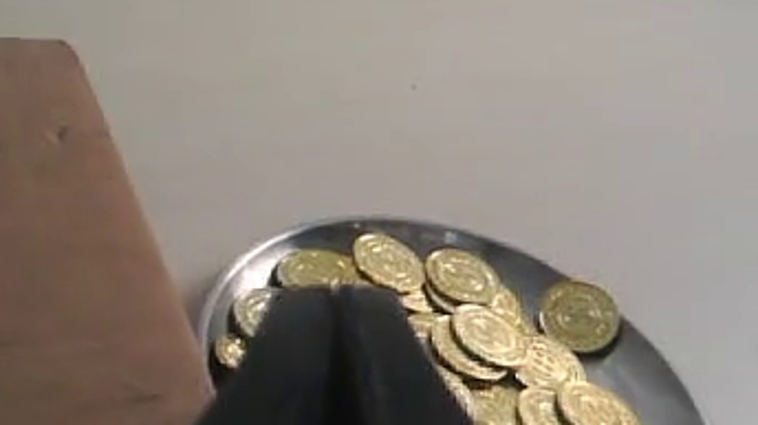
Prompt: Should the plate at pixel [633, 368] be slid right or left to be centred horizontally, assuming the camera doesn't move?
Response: left

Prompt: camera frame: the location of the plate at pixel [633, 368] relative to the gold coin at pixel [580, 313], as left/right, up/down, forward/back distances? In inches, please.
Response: right 0.7, down 0.8, back 0.6

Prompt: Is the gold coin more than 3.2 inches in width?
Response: no

